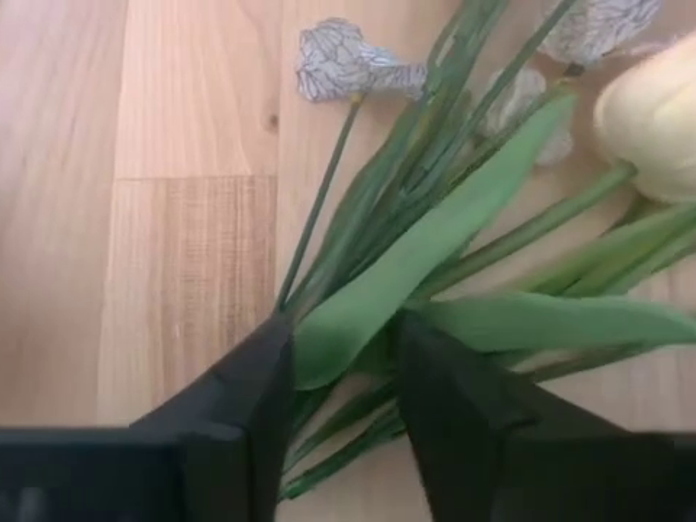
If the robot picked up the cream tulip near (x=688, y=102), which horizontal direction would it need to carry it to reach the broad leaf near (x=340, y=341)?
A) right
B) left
B) left
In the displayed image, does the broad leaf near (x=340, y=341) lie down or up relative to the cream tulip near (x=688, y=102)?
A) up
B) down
B) down
